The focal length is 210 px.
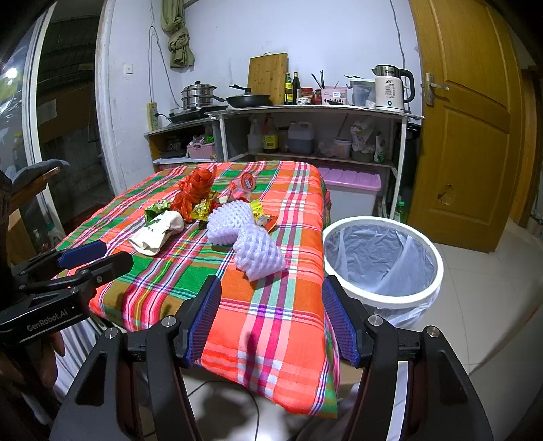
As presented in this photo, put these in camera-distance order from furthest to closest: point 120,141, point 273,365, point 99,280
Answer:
1. point 120,141
2. point 273,365
3. point 99,280

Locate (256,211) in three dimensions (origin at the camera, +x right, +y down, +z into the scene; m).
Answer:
(-0.022, -0.025, 0.324)

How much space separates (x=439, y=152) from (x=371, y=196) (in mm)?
486

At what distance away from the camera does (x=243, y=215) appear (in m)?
0.28

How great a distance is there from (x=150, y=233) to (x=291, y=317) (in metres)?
0.25

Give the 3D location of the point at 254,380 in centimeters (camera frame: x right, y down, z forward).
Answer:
(-1.4, 14.0, 15.4)

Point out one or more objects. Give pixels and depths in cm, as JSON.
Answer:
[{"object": "white bin", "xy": [384, 261], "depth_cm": 44.3}, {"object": "pink-lidded box", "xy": [353, 193], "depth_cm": 105.0}]

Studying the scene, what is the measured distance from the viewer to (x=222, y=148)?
1.20 metres

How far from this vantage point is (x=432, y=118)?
0.72 m

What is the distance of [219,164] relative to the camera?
670 mm

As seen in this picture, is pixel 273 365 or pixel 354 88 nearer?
pixel 273 365

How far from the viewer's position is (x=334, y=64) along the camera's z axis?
102.9 cm

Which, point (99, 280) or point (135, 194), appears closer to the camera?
point (99, 280)

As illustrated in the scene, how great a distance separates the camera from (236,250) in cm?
20.3

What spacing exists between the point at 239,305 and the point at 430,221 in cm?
126.2

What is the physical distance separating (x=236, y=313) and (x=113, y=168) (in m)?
1.63

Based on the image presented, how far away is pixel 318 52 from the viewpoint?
1.02 meters

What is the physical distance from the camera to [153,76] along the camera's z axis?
1.16 metres
